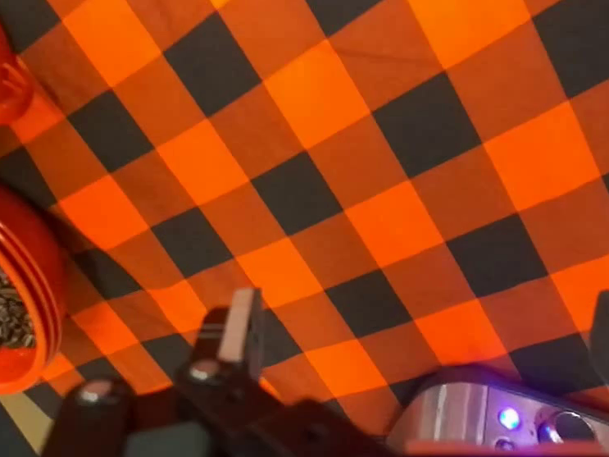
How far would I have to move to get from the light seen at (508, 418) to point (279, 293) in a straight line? 148 mm.
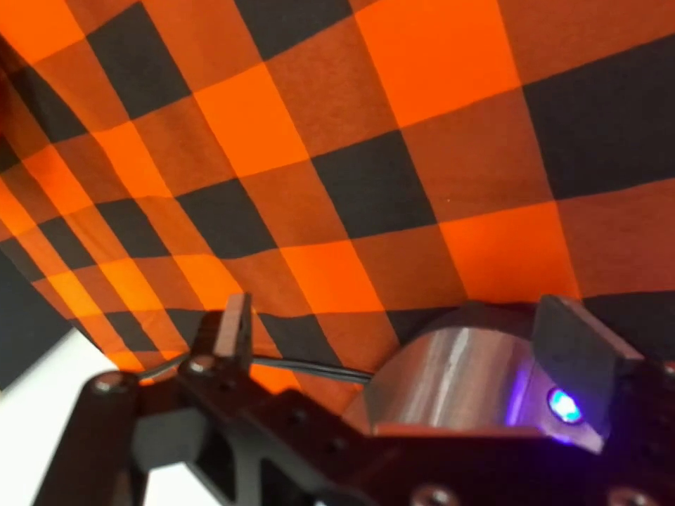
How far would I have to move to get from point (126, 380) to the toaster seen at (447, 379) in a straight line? 119 mm.
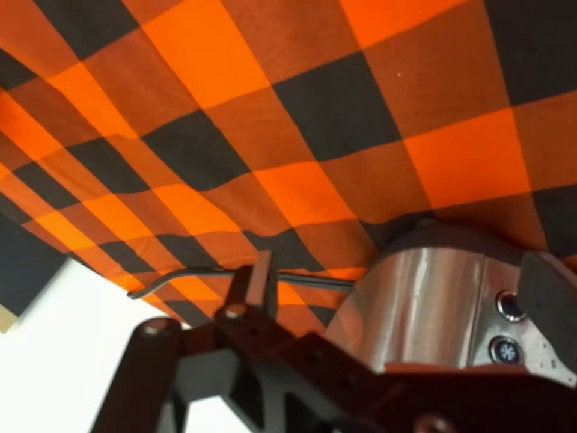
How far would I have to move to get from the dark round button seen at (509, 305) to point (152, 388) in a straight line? 133 mm.
